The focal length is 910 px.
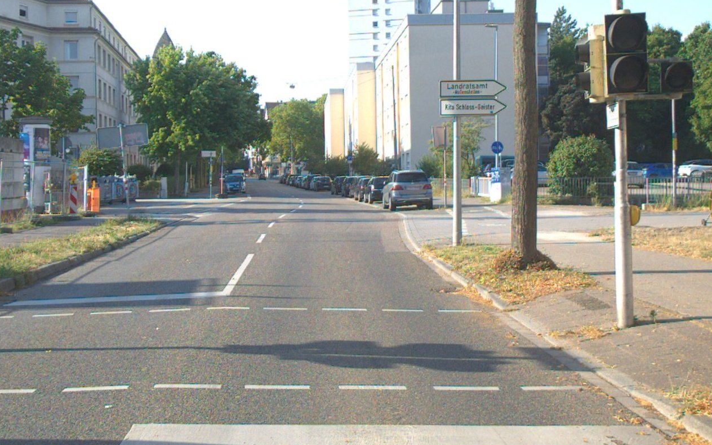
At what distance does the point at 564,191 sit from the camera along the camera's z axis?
4106 cm

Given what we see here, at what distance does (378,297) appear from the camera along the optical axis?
39.3 ft

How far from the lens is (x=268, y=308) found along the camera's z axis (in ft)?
35.4

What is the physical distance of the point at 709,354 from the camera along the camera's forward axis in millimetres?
7636

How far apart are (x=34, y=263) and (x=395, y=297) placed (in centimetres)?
720

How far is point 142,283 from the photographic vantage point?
13.8 m

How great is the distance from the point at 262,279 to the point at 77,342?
5.05m

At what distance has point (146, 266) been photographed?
16.4 m

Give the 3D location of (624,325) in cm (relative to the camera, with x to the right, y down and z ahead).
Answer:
(264, 96, 909)

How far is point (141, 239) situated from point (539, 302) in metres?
14.9

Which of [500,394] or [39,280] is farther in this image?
[39,280]

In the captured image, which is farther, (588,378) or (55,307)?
(55,307)

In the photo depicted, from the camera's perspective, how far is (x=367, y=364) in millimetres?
7675

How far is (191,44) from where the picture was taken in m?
69.4

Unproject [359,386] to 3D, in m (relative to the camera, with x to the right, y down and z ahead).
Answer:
(0.03, 1.17, 6.87)

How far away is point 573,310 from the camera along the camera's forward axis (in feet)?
33.4

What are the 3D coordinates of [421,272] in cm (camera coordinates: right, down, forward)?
(105, 77, 1489)

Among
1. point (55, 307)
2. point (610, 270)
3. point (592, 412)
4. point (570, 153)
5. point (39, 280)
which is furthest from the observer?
point (570, 153)

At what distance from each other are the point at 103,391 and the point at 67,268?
10298 millimetres

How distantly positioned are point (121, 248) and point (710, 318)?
14.9 metres

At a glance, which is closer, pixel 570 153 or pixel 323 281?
pixel 323 281

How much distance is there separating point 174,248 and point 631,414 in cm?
1514

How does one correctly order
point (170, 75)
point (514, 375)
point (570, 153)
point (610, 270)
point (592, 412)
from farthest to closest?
point (170, 75)
point (570, 153)
point (610, 270)
point (514, 375)
point (592, 412)
